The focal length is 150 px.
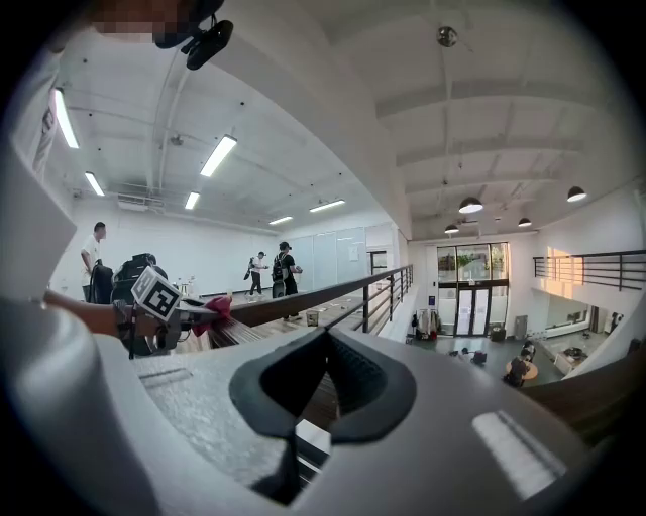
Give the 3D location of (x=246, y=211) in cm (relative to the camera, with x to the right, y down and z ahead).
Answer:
(-331.1, -170.0, 560.6)

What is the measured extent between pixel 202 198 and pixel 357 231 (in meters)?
5.51

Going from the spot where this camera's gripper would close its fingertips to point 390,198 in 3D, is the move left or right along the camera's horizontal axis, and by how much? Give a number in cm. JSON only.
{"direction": "right", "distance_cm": 117.0}

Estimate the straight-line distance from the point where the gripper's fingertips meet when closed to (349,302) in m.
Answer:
4.28

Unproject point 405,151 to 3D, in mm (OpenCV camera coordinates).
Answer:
(1781, -2375, 2958)

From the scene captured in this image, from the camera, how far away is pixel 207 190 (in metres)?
3.99

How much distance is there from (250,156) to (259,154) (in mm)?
233

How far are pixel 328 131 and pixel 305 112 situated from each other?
25.2 cm

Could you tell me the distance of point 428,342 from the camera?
5361 millimetres

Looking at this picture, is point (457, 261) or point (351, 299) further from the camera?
point (457, 261)

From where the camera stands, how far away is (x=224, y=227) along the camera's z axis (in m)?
5.16

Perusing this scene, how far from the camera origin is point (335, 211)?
541.0 centimetres

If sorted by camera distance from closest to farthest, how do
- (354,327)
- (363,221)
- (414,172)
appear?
(354,327), (414,172), (363,221)

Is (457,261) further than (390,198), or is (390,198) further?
(457,261)

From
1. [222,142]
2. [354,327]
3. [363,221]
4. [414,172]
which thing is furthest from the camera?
[363,221]

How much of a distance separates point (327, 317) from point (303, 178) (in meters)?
3.78

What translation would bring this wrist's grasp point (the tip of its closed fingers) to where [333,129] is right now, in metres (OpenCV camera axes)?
(0.043, -1.004, 0.875)

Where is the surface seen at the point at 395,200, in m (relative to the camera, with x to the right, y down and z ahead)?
(1.460, -1.174, 3.112)

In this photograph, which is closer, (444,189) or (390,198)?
(390,198)

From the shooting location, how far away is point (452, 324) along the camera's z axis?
5.48 metres

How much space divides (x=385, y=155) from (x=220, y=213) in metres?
5.59

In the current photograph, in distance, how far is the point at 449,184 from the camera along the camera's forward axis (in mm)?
3616

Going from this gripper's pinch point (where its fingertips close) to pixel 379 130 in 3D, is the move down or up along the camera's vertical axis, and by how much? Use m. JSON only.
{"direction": "up", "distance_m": 2.128}

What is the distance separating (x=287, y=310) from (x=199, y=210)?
19.311 ft

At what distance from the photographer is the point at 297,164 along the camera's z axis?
11.449ft

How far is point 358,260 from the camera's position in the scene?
4829mm

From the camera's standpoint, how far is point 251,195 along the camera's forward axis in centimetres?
475.9
